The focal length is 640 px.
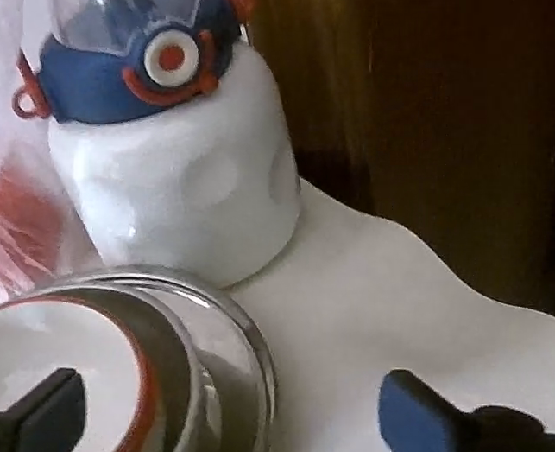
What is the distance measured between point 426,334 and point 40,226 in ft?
0.625

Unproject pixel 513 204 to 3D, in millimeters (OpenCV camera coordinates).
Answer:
(182, -16, 469)

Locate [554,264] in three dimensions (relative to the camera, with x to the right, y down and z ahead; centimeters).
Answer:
(27.7, 3.8, 59.5)

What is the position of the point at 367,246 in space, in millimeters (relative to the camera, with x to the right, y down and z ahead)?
(44, 10, 309)

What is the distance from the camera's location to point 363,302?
0.284m

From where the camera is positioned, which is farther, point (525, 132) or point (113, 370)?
point (525, 132)

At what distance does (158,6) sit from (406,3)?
13.7 cm

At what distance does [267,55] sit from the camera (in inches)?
13.27

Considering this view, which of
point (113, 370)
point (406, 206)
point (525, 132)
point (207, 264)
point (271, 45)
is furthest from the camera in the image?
point (525, 132)

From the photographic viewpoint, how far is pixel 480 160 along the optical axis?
1.350 feet

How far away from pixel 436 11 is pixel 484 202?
165 mm

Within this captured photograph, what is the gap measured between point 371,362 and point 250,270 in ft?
0.256

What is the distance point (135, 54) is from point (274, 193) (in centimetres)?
9.8

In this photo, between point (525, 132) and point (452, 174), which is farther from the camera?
point (525, 132)

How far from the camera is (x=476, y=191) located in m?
0.425

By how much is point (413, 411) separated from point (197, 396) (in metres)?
0.102

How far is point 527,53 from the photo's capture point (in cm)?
39.8

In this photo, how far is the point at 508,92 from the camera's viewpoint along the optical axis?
40.0cm

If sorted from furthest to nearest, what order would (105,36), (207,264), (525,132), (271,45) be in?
(525,132)
(271,45)
(207,264)
(105,36)

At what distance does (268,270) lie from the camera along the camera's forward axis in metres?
0.312

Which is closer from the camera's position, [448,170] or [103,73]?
[103,73]

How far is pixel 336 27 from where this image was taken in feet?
0.973

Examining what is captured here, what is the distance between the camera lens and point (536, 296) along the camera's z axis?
60.4 cm
